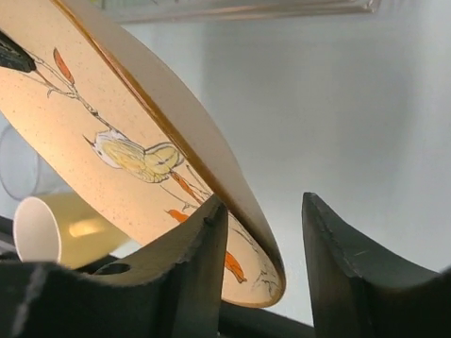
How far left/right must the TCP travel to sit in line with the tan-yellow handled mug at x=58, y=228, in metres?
0.192 m left
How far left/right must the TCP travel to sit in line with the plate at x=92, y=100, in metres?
0.079 m left
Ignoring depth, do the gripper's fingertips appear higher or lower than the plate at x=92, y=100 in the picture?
Lower
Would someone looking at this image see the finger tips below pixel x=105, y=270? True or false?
False
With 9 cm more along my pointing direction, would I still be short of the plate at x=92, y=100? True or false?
False
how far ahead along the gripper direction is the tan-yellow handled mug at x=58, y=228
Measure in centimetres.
8.1 cm
